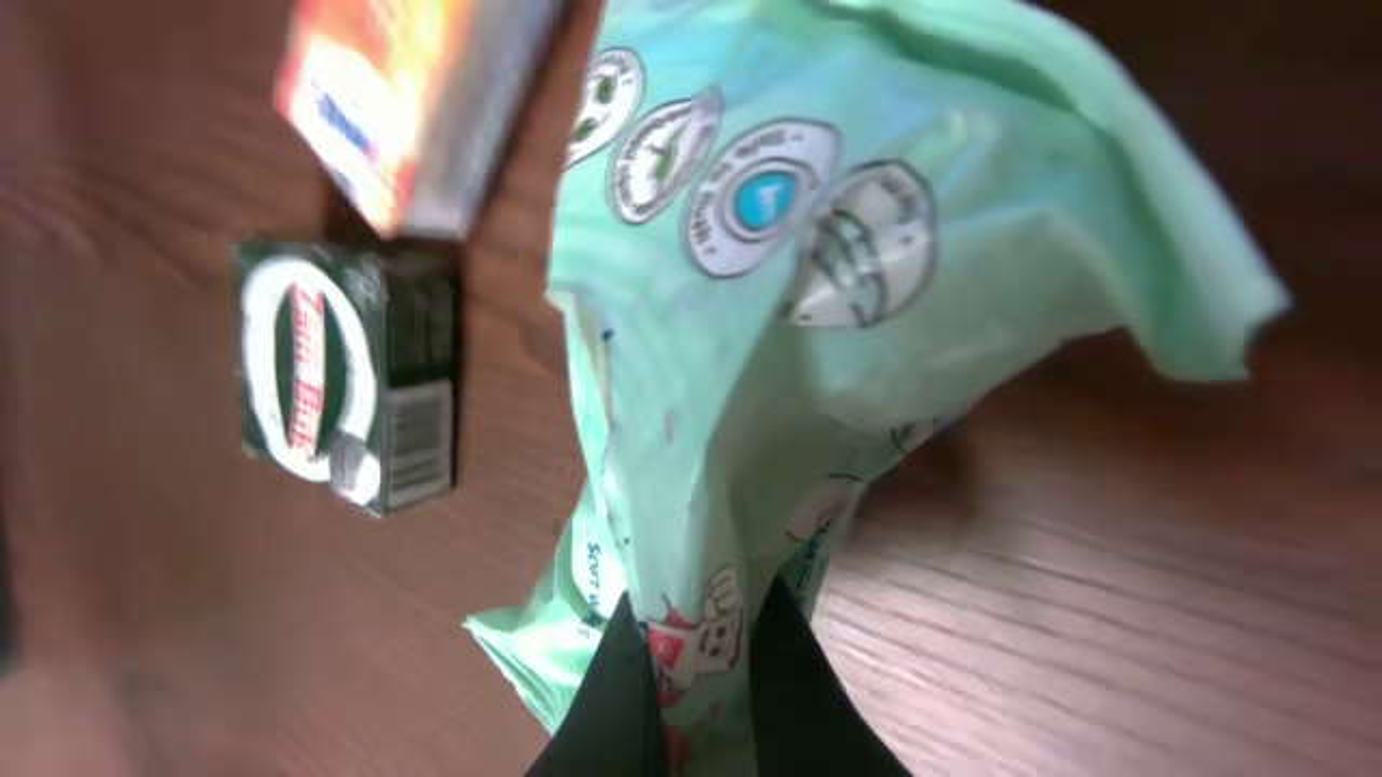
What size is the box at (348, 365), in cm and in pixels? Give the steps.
Actual span ≈ 6.1 cm
Edges: (348, 251), (348, 499)
Apparent span = 499 - 251 = 248 px
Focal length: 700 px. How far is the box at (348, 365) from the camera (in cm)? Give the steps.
Depth = focal length * actual span / apparent span = 700 * 6.1 / 248 = 17.2 cm
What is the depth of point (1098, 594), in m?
0.111
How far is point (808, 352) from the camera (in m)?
0.071
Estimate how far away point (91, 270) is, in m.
0.295
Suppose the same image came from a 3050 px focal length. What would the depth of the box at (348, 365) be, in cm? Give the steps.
Depth = focal length * actual span / apparent span = 3050 * 6.1 / 248 = 75.0 cm
